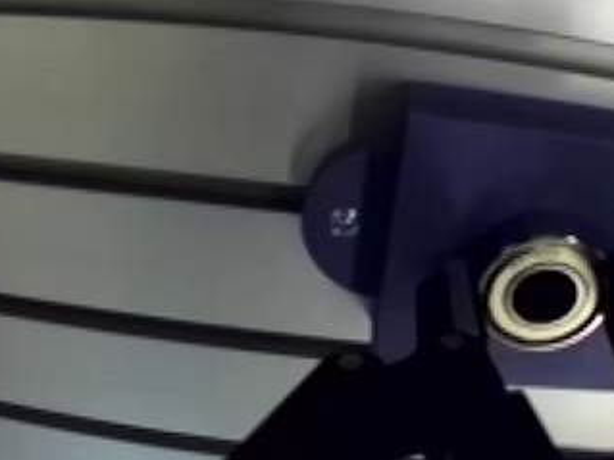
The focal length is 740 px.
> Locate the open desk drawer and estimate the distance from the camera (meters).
I can't see the open desk drawer here.
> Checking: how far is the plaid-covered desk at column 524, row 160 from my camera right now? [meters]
I don't see any plaid-covered desk in this image.
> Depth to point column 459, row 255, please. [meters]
0.176 m.
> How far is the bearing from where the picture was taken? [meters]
0.172 m.
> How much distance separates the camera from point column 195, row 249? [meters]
0.212 m.
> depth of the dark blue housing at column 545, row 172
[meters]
0.164 m.
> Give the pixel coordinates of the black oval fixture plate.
I don't see any black oval fixture plate in this image.
